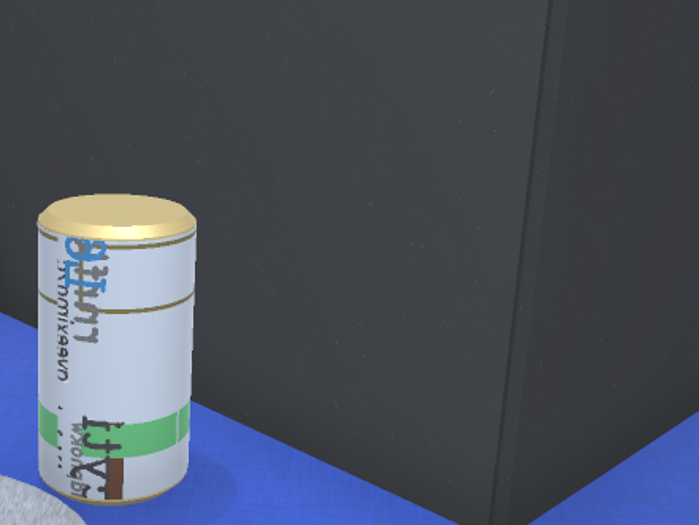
the depth at the can at <114, 346>?

About 42 cm

I'd like to know the distance between the can at <114, 346> and pixel <552, 479>.

About 20 cm

Give the 3D distance separating pixel <360, 42> and pixel <2, 164>.

About 29 cm

pixel <19, 65> vs pixel <552, 479>, which is further away

Pixel <19, 65>

Depth estimate for pixel <360, 42>, please.

About 45 cm

Guess how far pixel <2, 164> is from the lens.

About 64 cm

What distance is pixel <373, 34> from the camera at?

About 44 cm

Is it pixel <140, 425> or pixel <685, 362> that's farther from the camera?

Pixel <685, 362>

